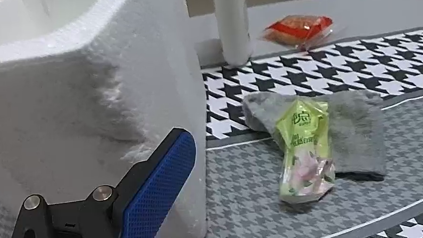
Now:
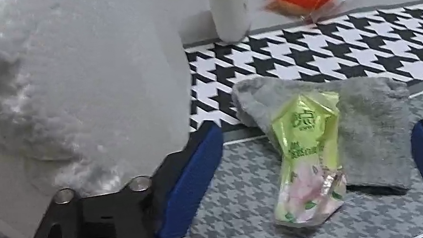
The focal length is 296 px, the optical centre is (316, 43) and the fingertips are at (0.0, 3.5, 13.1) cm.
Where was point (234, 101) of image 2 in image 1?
[244, 110]
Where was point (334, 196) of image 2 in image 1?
[326, 179]
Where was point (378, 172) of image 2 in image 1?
[360, 162]
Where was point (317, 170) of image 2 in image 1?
[313, 154]
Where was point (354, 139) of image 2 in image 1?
[340, 138]
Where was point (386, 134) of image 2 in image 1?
[365, 132]
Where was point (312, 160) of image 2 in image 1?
[309, 147]
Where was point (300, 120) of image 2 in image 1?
[299, 118]
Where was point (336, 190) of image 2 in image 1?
[327, 173]
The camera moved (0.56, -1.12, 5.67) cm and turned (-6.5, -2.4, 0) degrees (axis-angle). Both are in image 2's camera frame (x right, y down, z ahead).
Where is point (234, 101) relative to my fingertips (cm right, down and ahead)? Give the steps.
In image 1: (244, 110)
Lens distortion: small
Without the rotation = (244, 110) rotated by (6.5, 2.4, 0) degrees = (258, 75)
Disparity in y = 75 - 101 = -26 px
Pixels from centre = 75 - 43 = 32 px
Depth = (focal length * move down - pixels from centre * move ahead) / disparity = (296 * (-1.12) - 32 * 5.67) / (-26) = (-331.52 - 181.44) / (-26) = -512.96 / (-26) = 19.7 cm
Right of the camera ~ -5.7 cm
Down from the camera ~ 4.0 cm
From the fingertips = (right, down, depth) - fingertips = (-5.7, 4.0, 19.7) - (0.0, 3.5, 13.1) = (-5.7, 0.5, 6.6) cm
Between the fingers? no
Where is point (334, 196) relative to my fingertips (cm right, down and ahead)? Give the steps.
In image 1: (326, 179)
Lens distortion: large, but it has little effect on this depth
Without the rotation = (326, 179) rotated by (6.5, 2.4, 0) degrees = (338, 140)
Disparity in y = 140 - 196 = -56 px
Pixels from centre = 140 - 43 = 97 px
Depth = (focal length * move down - pixels from centre * move ahead) / disparity = (296 * (-1.12) - 97 * 5.67) / (-56) = (-331.52 - 549.99) / (-56) = -881.51 / (-56) = 15.7 cm
Right of the camera ~ 1.1 cm
Down from the camera ~ 9.0 cm
From the fingertips = (right, down, depth) - fingertips = (1.1, 9.0, 15.7) - (0.0, 3.5, 13.1) = (1.1, 5.5, 2.6) cm
Between the fingers? no
